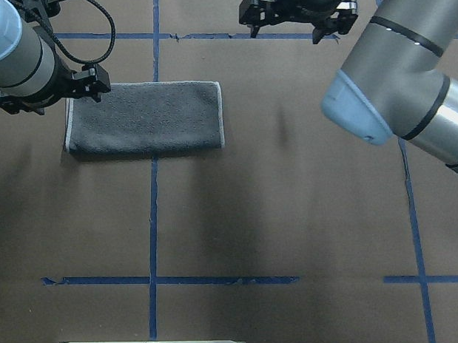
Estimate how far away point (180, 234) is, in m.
0.783
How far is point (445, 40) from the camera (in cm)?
48.2
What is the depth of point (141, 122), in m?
0.831
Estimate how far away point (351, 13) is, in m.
0.664
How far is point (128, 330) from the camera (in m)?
0.733
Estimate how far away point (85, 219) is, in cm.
78.7
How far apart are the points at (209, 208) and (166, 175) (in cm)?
8.3
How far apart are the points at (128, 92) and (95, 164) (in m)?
0.128
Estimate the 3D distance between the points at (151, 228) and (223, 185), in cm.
12.9
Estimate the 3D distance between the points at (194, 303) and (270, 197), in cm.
19.5
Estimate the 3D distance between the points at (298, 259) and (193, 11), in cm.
44.6
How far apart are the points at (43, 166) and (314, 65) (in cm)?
48.1
